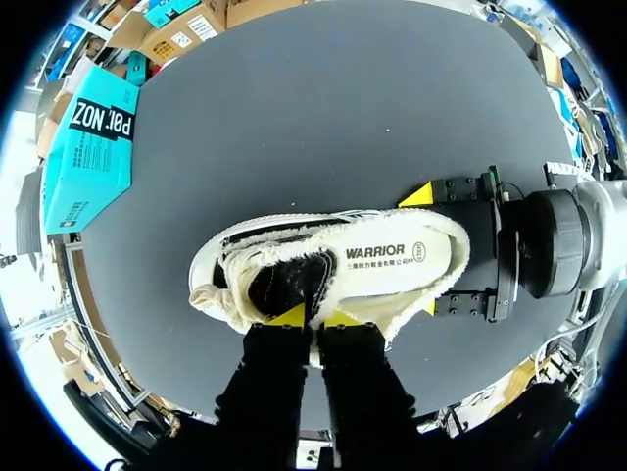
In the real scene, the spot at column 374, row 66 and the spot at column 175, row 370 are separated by 56.0 cm, point to point.
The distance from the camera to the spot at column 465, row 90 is 16.5 cm.
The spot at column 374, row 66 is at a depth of 17.9 cm.
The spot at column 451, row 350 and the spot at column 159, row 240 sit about 41.5 cm from each other.
